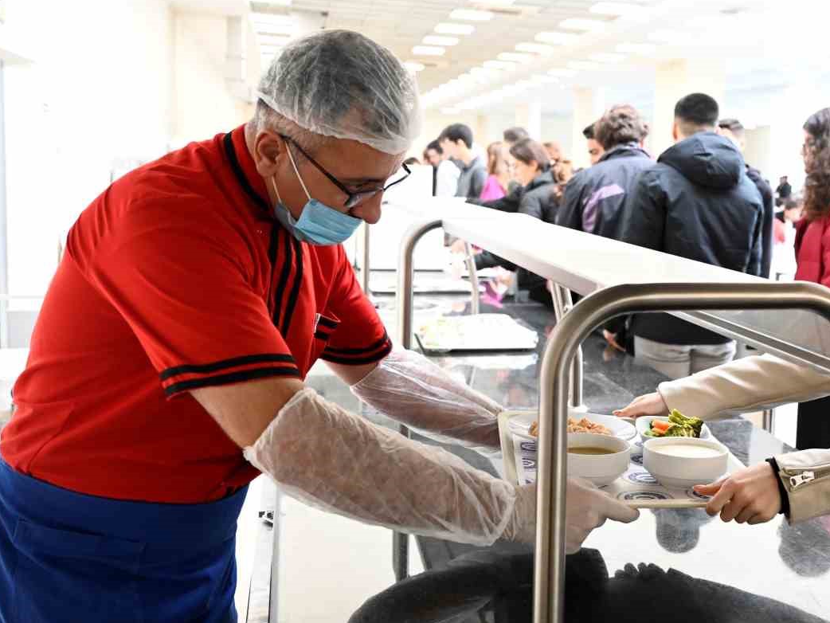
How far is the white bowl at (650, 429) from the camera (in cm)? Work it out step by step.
Edges: (634, 428), (710, 428)
Physical span ≈ 11.5 cm
Span in pixels = 710 - 634 = 76 px
Focal length ≈ 920 px
Distance from the camera = focal length * physical span / span in pixels = 920 * 11.5 / 76 = 139.2 cm
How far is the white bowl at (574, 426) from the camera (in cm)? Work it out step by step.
Edges: (500, 426), (635, 430)
Physical span ≈ 20.6 cm
Span in pixels = sqrt((635 - 500)^2 + (430 - 426)^2) = 135 px
Distance from the camera = focal length * physical span / span in pixels = 920 * 20.6 / 135 = 140.4 cm
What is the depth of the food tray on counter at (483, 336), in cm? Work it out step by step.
Edges: (414, 336), (536, 332)
Physical span ≈ 35.4 cm
Span in pixels = sqrt((536 - 414)^2 + (336 - 332)^2) = 122 px
Distance from the camera = focal length * physical span / span in pixels = 920 * 35.4 / 122 = 267.0 cm
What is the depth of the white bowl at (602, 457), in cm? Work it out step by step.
Edges: (567, 460), (630, 460)
Physical span ≈ 8.0 cm
Span in pixels = 630 - 567 = 63 px
Distance from the camera = focal length * physical span / span in pixels = 920 * 8.0 / 63 = 116.8 cm
